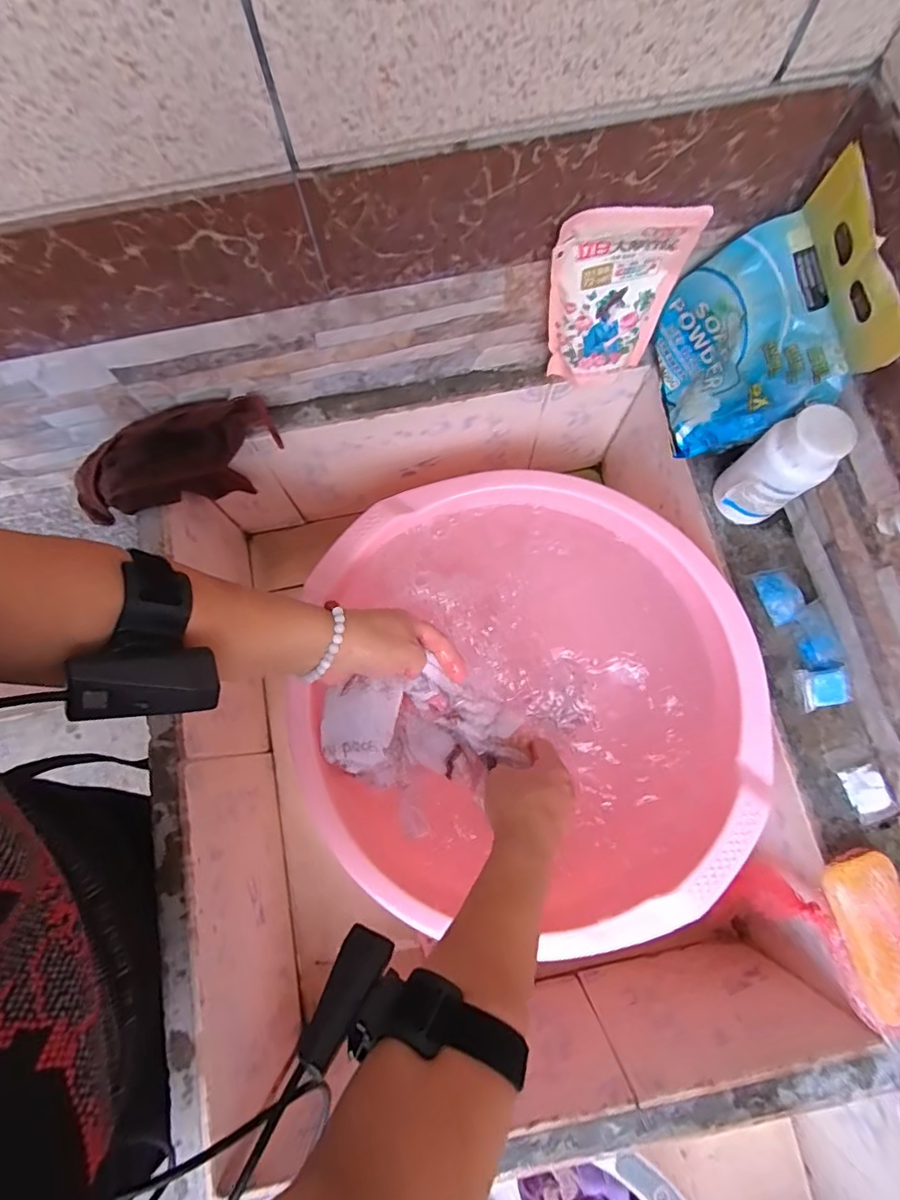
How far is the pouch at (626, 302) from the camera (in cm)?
45.5
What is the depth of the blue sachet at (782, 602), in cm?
46.5
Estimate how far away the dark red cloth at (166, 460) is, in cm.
54.1
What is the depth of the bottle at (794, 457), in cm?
44.2
